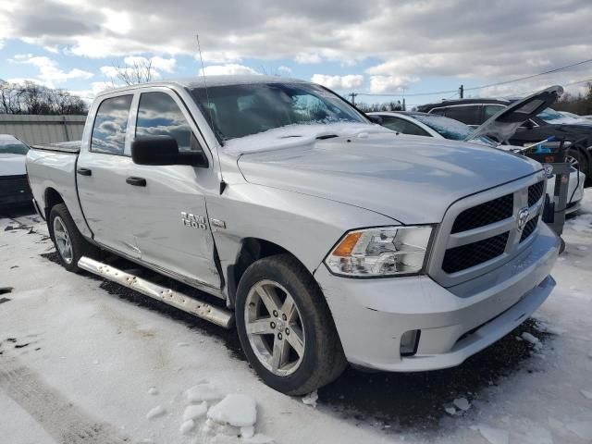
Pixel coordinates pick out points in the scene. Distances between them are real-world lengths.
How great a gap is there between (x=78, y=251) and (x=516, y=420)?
4289mm

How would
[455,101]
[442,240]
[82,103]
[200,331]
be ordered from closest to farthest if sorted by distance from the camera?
[442,240] < [200,331] < [455,101] < [82,103]

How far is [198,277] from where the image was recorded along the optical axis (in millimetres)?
3213

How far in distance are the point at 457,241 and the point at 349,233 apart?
0.49 m

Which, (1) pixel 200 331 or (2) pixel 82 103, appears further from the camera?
(2) pixel 82 103

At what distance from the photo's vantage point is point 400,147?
112 inches

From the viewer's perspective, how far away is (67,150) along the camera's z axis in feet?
15.4

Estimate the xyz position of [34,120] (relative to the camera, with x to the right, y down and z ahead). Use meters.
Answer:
(-12.05, -4.67, 21.80)

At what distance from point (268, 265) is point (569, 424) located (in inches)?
66.1

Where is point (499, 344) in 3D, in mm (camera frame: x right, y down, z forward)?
(1328, 801, 3090)

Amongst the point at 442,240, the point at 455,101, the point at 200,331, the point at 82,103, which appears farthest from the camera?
the point at 82,103

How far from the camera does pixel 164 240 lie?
337 cm

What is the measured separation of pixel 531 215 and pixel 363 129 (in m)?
1.42

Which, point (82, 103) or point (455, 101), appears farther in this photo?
point (82, 103)

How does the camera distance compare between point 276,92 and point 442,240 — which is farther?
point 276,92

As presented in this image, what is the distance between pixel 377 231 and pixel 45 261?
5039 millimetres

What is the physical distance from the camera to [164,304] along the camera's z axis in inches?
164

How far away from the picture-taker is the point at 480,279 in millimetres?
2295

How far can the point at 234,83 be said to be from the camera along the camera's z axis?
3.52m

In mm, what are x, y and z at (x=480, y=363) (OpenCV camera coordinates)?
(1122, 863, 2873)

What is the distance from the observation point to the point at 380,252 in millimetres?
2119

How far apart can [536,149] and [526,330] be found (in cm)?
243

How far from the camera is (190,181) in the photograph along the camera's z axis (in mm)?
3023
